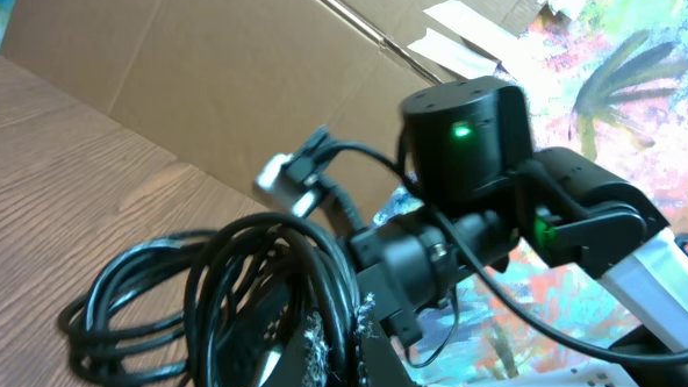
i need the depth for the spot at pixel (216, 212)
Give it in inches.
28.9 inches
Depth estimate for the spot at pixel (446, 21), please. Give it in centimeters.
73.7 centimeters
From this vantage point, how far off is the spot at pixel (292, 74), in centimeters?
76.4 centimeters
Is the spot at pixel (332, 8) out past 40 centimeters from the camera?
Yes
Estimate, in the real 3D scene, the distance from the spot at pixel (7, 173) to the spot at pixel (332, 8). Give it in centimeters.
58.1 centimeters
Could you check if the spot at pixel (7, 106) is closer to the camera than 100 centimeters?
Yes
